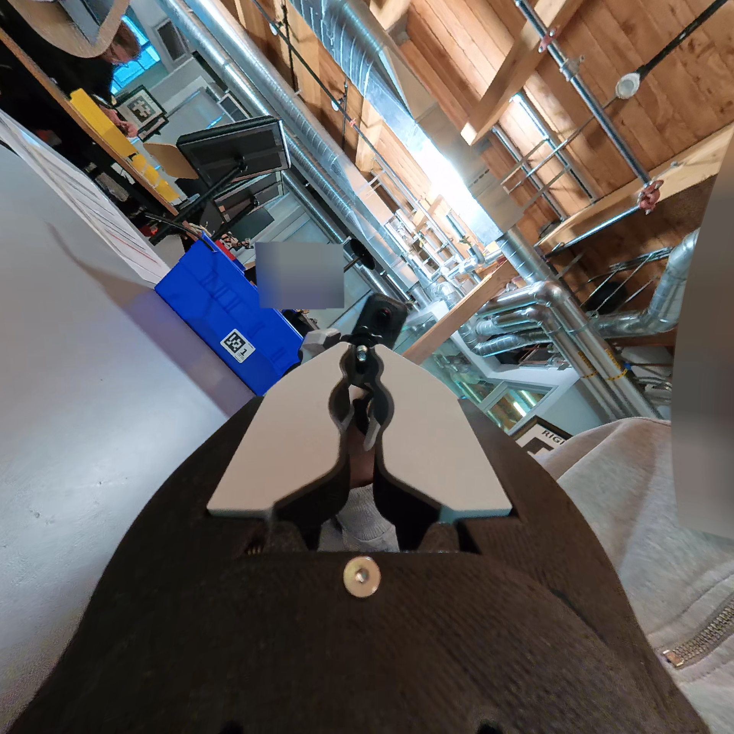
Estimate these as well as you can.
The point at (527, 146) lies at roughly 2.812 metres from the camera.
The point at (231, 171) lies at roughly 1.031 metres from the camera.
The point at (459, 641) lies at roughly 0.043 metres from the camera.
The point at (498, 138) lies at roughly 2.990 metres from the camera.
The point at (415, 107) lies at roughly 2.437 metres from the camera.
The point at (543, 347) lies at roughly 3.714 metres from the camera.
